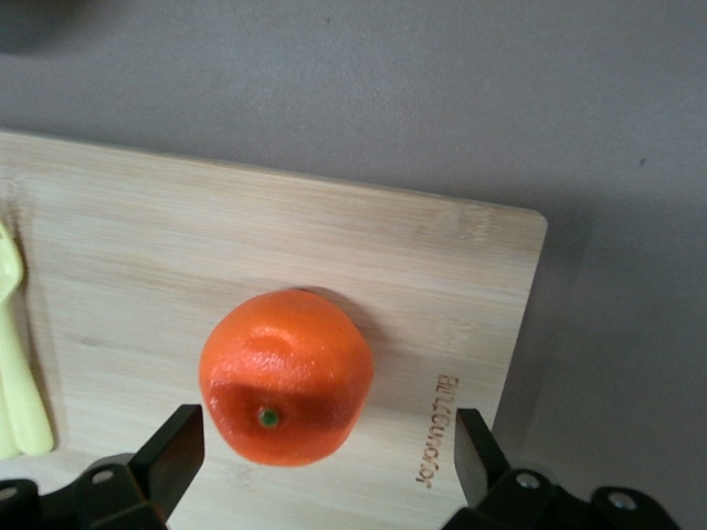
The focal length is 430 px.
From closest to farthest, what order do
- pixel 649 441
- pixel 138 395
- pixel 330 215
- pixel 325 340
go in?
pixel 325 340, pixel 330 215, pixel 649 441, pixel 138 395

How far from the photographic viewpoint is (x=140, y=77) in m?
0.207

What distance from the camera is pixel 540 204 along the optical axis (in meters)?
0.197

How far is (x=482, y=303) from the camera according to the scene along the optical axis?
201 mm

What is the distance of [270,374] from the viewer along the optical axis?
16.7 cm

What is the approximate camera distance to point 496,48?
18.2 centimetres

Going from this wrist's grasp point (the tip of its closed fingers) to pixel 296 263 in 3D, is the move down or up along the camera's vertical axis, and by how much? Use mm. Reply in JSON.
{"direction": "up", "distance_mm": 65}

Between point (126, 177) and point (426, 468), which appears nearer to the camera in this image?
point (126, 177)

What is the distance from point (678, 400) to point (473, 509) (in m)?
0.187

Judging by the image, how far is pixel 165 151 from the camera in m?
0.214

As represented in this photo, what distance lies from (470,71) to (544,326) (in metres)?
0.126

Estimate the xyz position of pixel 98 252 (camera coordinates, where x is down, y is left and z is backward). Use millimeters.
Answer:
(-9, 135, -223)

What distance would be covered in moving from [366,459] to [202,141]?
0.188 meters

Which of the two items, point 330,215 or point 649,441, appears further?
point 649,441

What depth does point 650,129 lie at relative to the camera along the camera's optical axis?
18.2cm

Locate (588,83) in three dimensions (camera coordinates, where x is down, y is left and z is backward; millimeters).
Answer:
(-80, -99, -181)

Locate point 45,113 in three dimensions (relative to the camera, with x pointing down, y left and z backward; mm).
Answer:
(-81, 160, -218)

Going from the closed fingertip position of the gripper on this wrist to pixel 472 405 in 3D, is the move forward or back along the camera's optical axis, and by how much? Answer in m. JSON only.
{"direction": "forward", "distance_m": 0.052}

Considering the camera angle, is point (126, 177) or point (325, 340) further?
point (126, 177)

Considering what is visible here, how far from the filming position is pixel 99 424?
0.255m

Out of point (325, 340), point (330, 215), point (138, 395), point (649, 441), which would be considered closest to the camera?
point (325, 340)

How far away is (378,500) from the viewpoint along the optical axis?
0.793ft

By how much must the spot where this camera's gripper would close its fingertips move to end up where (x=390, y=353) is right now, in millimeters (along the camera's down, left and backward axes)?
(-20, -27, -51)

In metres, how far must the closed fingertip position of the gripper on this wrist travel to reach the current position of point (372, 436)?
0.074

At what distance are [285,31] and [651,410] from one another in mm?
257

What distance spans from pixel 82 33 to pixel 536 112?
0.217 m

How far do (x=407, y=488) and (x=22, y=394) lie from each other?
0.228 metres
